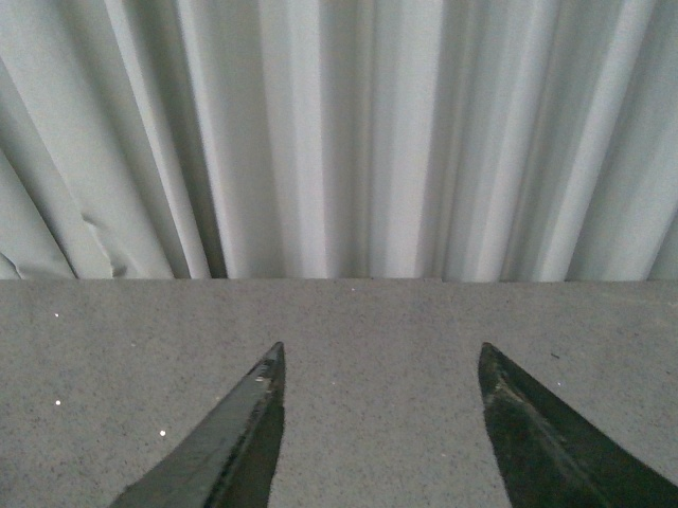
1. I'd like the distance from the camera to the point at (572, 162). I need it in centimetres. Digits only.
53.7
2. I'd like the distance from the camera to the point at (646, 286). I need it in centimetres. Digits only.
61.3
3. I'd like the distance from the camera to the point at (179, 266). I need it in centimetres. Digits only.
66.1
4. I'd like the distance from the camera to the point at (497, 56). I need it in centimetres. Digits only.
50.3
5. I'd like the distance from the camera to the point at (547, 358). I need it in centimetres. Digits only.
49.2
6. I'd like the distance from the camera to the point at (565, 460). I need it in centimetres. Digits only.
6.8
